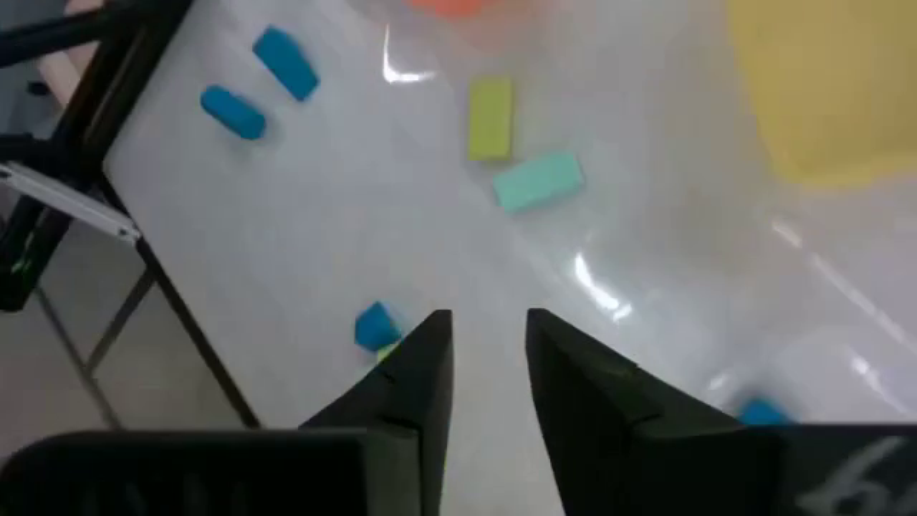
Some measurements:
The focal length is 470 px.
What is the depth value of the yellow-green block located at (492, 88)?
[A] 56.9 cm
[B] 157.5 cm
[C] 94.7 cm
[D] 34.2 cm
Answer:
D
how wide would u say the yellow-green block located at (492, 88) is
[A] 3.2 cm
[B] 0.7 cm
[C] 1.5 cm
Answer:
A
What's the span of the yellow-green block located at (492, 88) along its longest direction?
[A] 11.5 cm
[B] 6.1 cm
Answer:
B
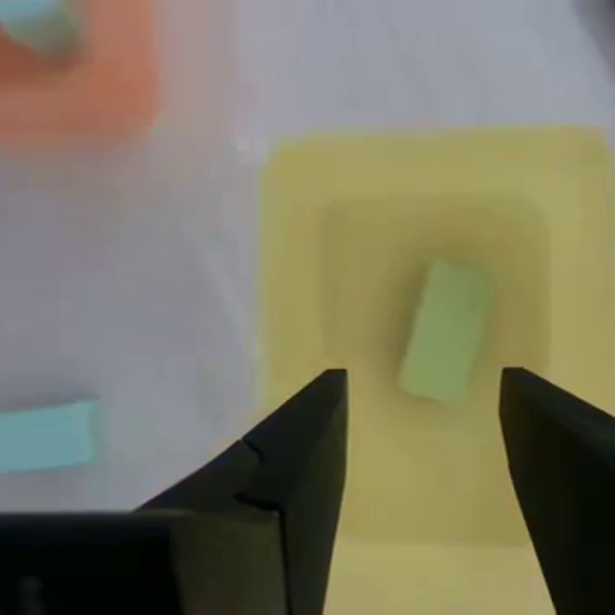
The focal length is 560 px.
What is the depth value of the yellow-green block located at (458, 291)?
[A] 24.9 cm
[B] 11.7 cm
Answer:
A
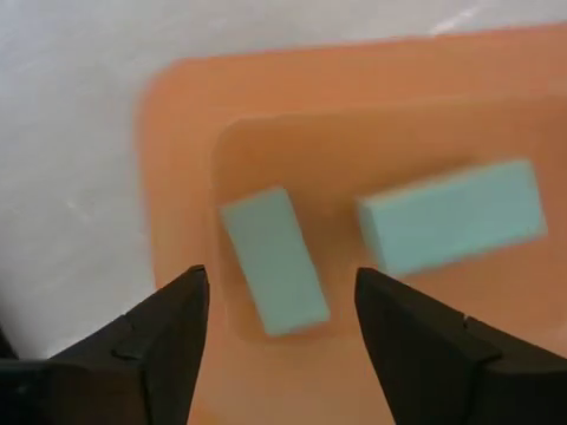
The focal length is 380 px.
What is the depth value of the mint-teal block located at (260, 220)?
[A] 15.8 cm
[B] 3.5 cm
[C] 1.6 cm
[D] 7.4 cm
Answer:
A
